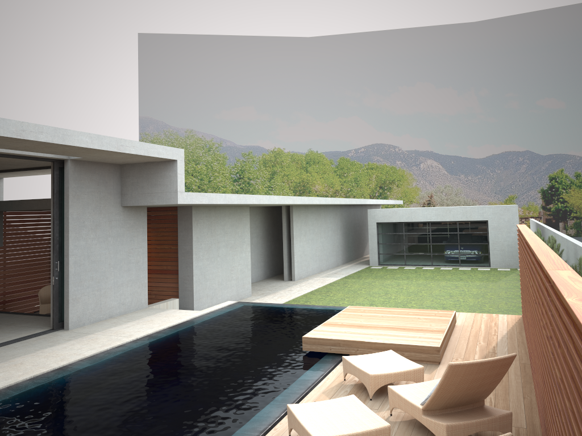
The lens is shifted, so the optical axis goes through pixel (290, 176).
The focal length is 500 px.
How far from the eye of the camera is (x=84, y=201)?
10.0m

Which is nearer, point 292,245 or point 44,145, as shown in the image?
point 44,145

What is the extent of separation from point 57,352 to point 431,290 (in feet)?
39.4

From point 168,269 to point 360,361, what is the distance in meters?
9.77

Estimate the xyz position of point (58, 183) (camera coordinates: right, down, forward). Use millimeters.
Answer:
(-4514, 151, 9764)

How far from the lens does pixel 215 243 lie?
14.5 meters

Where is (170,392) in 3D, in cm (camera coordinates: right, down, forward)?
(-146, 262, 608)

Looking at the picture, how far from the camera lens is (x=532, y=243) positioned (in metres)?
5.01

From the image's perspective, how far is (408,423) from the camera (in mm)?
4970

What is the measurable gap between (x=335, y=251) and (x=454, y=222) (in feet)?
19.0

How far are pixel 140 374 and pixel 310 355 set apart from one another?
2.40 metres

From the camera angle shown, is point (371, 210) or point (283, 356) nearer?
point (283, 356)

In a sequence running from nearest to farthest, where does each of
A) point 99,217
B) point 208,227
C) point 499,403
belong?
1. point 499,403
2. point 99,217
3. point 208,227

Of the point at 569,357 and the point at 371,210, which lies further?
the point at 371,210

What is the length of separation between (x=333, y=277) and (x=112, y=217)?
1182 cm

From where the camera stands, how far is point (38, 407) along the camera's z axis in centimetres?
572

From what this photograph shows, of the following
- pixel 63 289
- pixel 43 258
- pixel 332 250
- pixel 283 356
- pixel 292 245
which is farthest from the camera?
pixel 332 250

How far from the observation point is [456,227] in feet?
76.6

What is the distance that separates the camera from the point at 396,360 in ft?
20.1

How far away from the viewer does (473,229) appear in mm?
23064

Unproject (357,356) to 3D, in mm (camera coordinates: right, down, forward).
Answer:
(840, 2279, 6319)

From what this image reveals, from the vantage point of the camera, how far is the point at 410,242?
79.2ft

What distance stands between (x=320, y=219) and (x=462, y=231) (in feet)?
21.7
